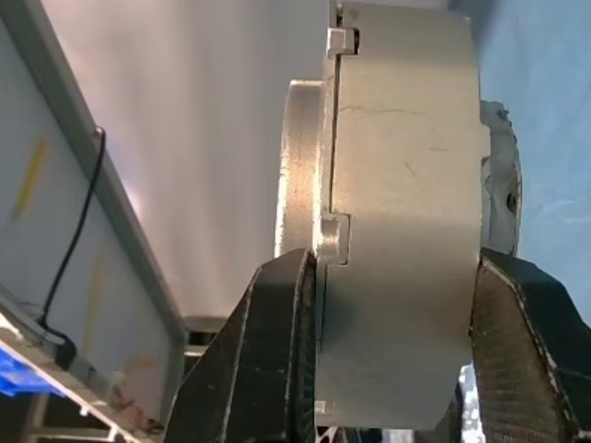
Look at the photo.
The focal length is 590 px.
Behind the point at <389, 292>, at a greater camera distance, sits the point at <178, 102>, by 28.9 inches.
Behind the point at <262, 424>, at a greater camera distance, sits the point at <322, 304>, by 1.2 inches.
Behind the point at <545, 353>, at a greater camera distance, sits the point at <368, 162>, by 1.0 inches.
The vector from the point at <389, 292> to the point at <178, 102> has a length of 30.5 inches.
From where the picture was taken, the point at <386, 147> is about 3.7 inches away.
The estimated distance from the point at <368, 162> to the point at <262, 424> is 1.8 inches.
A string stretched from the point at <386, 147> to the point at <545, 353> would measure 1.6 inches.
